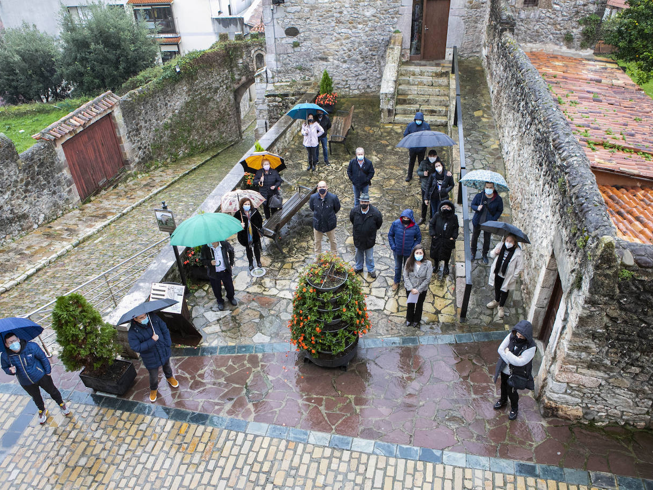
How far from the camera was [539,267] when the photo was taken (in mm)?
6714

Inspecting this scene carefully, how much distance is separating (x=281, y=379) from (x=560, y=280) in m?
3.80

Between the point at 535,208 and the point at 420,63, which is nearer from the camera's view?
the point at 535,208

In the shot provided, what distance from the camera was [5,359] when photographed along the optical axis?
549 centimetres

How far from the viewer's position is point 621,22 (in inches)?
482

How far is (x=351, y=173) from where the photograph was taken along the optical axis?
9248 mm

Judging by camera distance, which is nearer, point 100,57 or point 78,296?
point 78,296

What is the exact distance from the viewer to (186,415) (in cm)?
591

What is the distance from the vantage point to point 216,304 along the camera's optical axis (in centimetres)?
763

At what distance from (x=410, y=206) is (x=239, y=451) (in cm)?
601

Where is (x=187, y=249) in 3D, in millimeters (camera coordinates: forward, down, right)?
(7943, 68, -2364)

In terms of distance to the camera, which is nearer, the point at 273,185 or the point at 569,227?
the point at 569,227

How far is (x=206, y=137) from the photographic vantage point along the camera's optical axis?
22.4 metres

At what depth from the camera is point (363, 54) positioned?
15.0m

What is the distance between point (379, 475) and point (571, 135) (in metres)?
5.14

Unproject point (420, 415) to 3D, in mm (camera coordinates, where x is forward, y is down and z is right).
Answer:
(5747, 2082, 1142)

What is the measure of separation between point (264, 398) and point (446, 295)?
3373 mm

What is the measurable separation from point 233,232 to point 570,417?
16.2 ft

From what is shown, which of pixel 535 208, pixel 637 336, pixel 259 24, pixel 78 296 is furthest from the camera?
pixel 259 24

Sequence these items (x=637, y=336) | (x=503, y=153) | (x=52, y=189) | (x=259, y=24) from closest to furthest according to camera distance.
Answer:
(x=637, y=336) → (x=503, y=153) → (x=52, y=189) → (x=259, y=24)

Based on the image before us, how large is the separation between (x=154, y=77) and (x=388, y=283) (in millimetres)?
15630

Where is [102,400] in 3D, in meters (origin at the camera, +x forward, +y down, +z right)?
(6.20, 2.07, -2.98)

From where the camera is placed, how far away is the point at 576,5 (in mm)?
12850
